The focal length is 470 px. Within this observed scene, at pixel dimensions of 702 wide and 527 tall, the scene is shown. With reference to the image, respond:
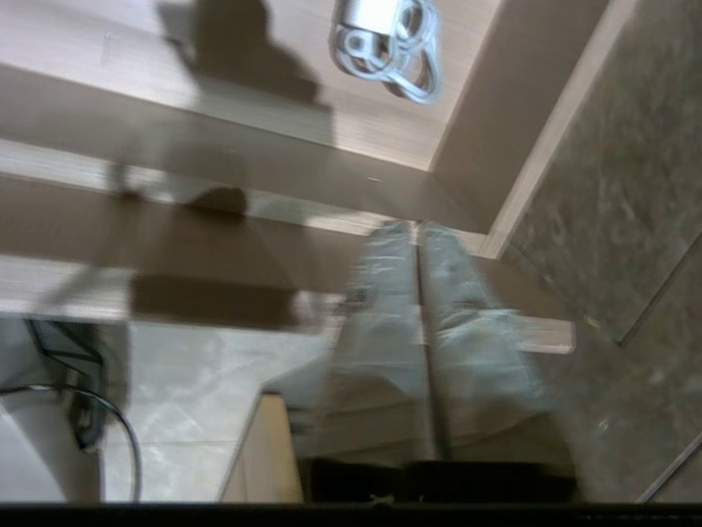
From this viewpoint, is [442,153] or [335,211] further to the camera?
[442,153]

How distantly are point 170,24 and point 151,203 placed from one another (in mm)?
147

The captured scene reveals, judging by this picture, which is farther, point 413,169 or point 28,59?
point 413,169

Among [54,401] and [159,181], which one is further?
[54,401]

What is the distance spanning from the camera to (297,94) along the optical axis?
385 millimetres

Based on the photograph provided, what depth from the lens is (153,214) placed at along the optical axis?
26.9cm

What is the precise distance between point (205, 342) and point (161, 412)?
178mm

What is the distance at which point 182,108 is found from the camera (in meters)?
0.367

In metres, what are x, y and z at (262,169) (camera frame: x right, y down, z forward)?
(-0.061, -0.065, 0.328)

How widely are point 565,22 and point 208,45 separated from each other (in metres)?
0.258

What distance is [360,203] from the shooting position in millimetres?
336

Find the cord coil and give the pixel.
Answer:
(387, 44)

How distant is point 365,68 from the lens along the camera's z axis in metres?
0.376

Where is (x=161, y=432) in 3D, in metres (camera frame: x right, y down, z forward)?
(-0.366, 0.325, 0.921)

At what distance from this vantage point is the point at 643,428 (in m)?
0.350

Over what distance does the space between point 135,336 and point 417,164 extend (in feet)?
1.940

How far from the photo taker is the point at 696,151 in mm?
339

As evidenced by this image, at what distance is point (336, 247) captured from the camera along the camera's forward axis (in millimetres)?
314
